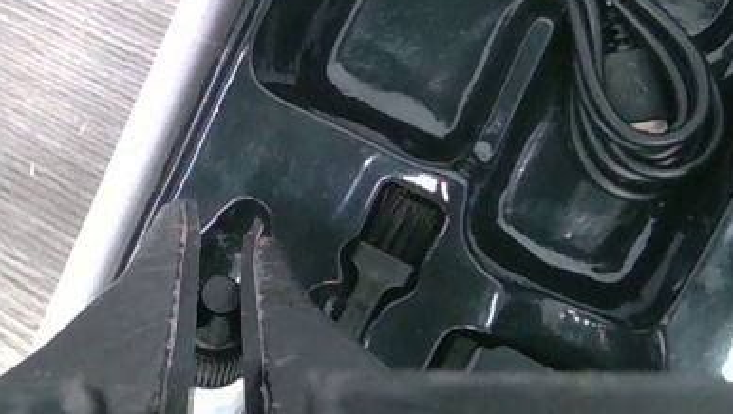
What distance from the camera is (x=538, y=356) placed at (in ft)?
0.57

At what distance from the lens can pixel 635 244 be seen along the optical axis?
19.6 cm

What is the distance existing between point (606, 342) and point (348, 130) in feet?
0.22

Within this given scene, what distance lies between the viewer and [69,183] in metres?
0.24

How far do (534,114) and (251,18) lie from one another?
68mm

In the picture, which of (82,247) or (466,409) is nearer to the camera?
(466,409)

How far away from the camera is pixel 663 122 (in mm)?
190

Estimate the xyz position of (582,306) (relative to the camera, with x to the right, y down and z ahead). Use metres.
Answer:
(0.043, 0.020, 0.177)

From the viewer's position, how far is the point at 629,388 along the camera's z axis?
0.04m

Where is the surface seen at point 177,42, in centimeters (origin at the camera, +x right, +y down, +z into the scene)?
(-4.1, -3.6, 17.3)

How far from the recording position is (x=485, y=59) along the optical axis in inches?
8.26

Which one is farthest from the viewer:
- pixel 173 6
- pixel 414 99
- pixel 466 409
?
pixel 173 6

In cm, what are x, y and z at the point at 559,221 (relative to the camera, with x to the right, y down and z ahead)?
(4.4, 0.3, 20.0)

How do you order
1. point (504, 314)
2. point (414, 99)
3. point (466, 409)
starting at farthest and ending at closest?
point (414, 99)
point (504, 314)
point (466, 409)

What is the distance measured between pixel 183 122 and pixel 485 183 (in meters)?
0.07

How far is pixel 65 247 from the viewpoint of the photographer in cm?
24.6

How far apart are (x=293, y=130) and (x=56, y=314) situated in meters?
0.07

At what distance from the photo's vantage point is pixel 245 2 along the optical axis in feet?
0.57

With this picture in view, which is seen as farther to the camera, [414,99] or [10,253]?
[10,253]

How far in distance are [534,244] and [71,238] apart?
0.14 meters

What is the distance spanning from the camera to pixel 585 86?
0.18 m

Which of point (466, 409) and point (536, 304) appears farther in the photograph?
point (536, 304)
